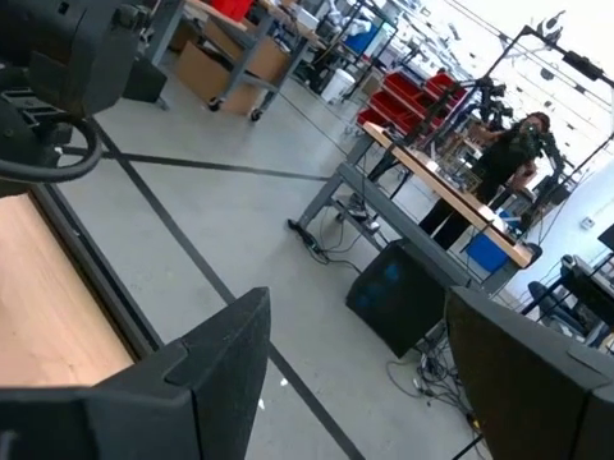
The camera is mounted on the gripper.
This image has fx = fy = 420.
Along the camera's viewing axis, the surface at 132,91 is two hundred seventy-eight centimetres out.
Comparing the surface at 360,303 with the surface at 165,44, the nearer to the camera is the surface at 360,303.
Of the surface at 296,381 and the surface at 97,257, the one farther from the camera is the surface at 296,381.
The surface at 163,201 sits two hundred eleven centimetres from the camera.
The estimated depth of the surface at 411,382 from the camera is two hundred twelve centimetres.
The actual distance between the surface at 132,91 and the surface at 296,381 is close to two hundred twenty-one centimetres.
